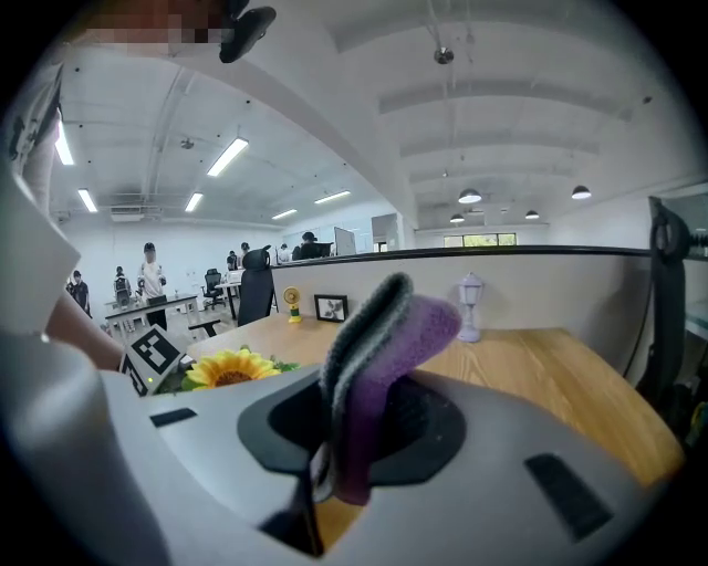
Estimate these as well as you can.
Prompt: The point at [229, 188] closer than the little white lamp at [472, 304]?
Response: Nope.

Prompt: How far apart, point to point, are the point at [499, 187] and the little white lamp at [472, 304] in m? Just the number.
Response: 6.12

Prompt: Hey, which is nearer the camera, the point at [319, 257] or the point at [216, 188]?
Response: point at [319, 257]

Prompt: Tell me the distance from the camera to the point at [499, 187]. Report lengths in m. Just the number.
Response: 3.80

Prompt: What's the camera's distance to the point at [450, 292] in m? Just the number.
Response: 0.48

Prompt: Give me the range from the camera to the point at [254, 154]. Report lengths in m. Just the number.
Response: 2.71

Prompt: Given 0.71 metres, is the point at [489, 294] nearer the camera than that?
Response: Yep.

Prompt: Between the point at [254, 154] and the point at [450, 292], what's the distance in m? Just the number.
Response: 4.23

